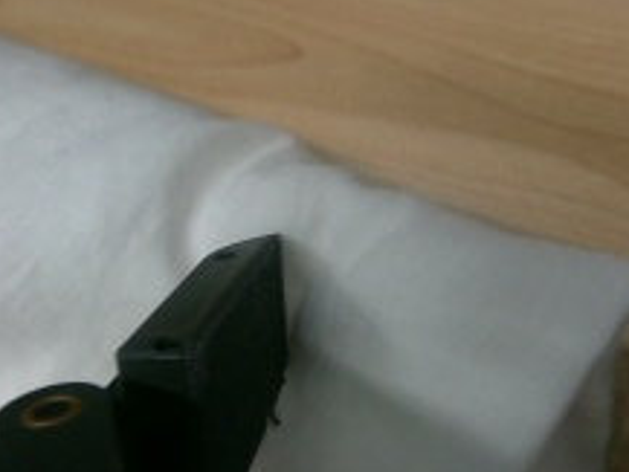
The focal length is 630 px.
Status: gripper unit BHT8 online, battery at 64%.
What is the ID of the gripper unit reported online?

The gripper unit's ID is BHT8.

Any idea how far pixel 239,270 is from the garment at 21,241?

approx. 9.4 centimetres

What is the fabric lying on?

The fabric is lying on a wooden surface.

How far from the camera would you say pixel 224,409 is?

approx. 8.1 centimetres

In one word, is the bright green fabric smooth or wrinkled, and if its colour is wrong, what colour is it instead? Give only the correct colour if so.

White

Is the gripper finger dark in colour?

Yes, it's dark.

Please report the distance between the lens and the garment at 21,241.

approx. 16.6 centimetres

